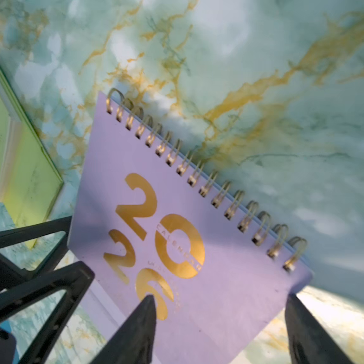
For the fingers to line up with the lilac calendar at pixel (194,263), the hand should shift 12 millimetres to the left.
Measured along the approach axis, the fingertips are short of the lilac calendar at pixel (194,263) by 27 millimetres.
